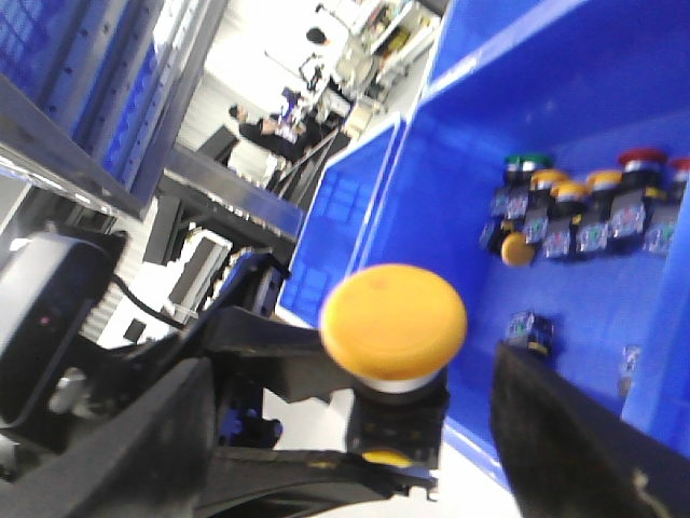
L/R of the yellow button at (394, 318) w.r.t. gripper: right
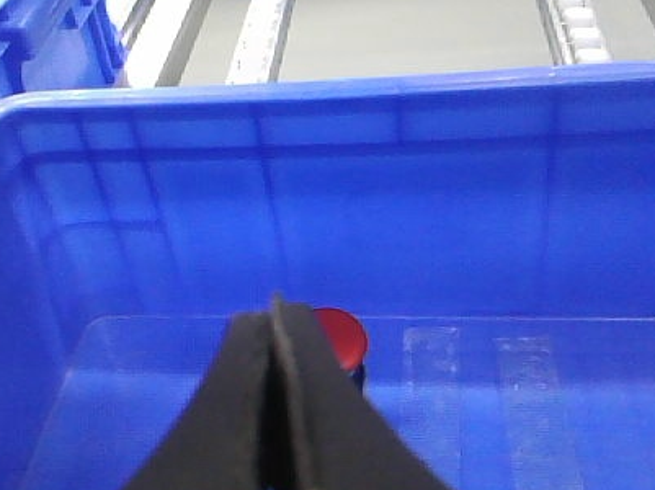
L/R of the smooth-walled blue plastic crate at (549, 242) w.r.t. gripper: right
